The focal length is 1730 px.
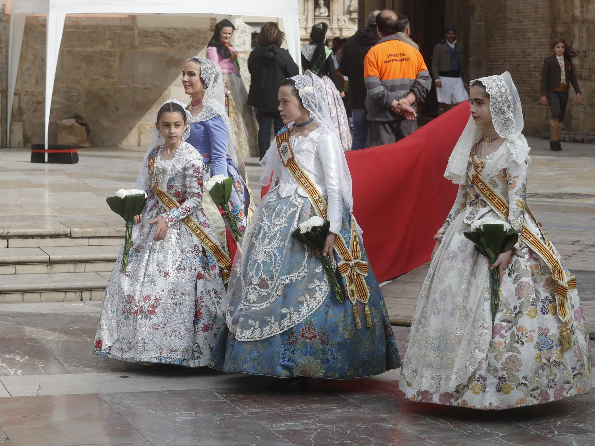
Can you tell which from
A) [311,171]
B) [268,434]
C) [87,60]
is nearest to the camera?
[268,434]

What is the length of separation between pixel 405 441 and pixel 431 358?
641 millimetres

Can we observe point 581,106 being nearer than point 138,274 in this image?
No

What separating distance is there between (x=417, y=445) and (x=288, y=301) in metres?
1.46

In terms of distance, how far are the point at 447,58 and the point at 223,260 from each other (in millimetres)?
22517

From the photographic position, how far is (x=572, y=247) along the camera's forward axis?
49.0 feet

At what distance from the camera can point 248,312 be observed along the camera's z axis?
29.1 ft

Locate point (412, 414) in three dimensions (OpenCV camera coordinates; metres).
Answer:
(0.55, 0.92, 8.29)

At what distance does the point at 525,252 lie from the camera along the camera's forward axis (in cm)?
816

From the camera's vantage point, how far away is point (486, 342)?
26.0ft

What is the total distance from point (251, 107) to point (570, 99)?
1115 centimetres

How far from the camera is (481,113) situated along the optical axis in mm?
8377

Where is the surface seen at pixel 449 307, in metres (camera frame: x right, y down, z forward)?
(0.72, 0.40, 8.14)

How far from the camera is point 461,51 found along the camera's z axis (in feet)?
106

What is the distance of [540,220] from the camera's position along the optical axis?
16977 mm

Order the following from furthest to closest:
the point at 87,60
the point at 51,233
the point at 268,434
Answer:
the point at 87,60
the point at 51,233
the point at 268,434

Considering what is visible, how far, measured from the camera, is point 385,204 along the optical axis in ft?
42.4

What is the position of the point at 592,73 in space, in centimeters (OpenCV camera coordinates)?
(554, -280, 3239)

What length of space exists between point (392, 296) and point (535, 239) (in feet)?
14.2

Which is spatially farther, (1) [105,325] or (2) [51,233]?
(2) [51,233]

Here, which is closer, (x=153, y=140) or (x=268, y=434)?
(x=268, y=434)

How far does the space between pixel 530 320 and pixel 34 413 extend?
2396 millimetres

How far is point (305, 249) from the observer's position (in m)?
8.85
